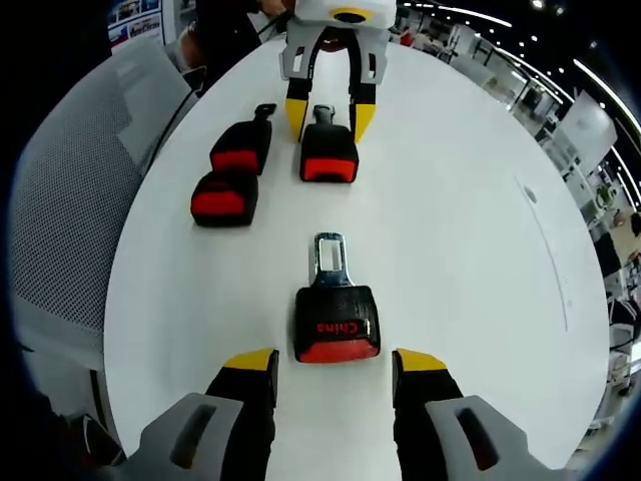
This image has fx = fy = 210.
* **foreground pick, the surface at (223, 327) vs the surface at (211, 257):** The surface at (223, 327).
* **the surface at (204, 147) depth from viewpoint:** 20.8 cm.
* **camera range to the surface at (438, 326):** 14.9 cm.
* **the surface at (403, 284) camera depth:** 16.2 cm.
